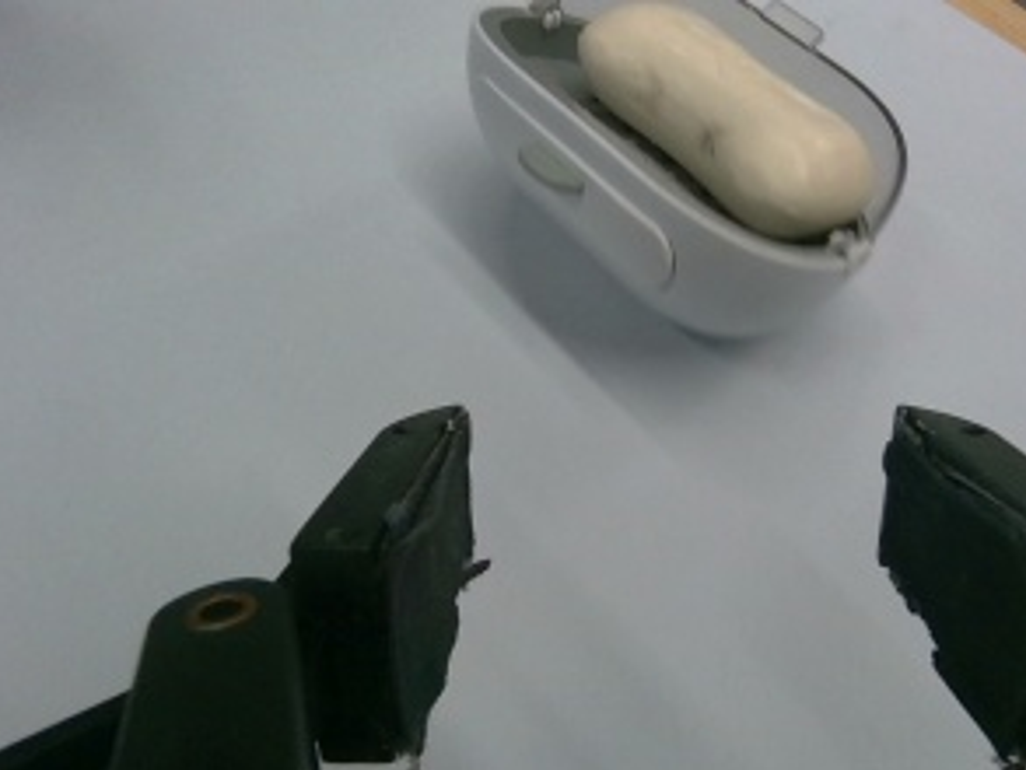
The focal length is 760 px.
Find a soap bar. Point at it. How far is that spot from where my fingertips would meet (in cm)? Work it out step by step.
Where the fingertips would meet: at (675, 463), depth ~ 11.2 cm
Soap bar: at (772, 152), depth ~ 18.5 cm
Ahead = object depth - fingertip depth = 18.5 - 11.2 = 7.3 cm
Right of the fingertips ~ 2.9 cm
Down from the fingertips ~ -7.2 cm
Total distance = sqrt(ahead**2 + right**2 + down**2) = sqrt(7.3**2 + 2.9**2 + (-7.2)**2) = 10.7 cm
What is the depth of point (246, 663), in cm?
6.0
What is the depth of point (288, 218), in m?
0.244
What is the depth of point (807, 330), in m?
0.237
